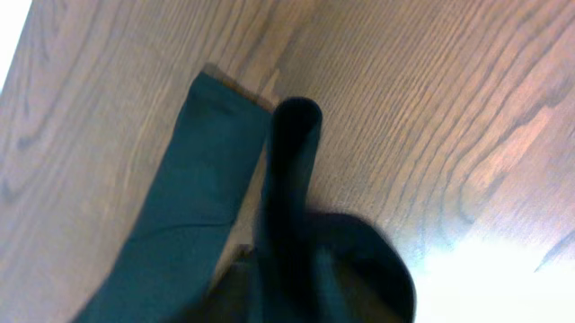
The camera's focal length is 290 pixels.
[INFO] line length point column 497, row 223 to the leg cuff at column 202, row 170: 248 millimeters.
[INFO] line length point column 517, row 297 to point column 536, row 283: 16 millimeters.
[INFO] distant one of the leg cuff at column 202, row 170, point column 504, row 248: The leg cuff at column 202, row 170.
[INFO] point column 350, row 130 depth: 239 millimeters.
[INFO] point column 497, row 223 depth estimate: 208 millimeters.
[INFO] depth to point column 102, row 116: 322 millimeters.
[INFO] depth reading for point column 536, row 283: 202 millimeters.
